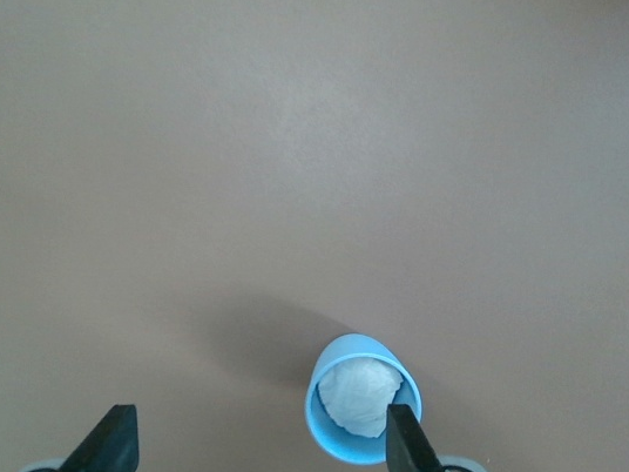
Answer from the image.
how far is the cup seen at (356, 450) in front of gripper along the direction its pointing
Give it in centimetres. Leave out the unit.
15.4
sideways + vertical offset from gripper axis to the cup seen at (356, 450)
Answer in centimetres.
right 5.7, then down 10.0
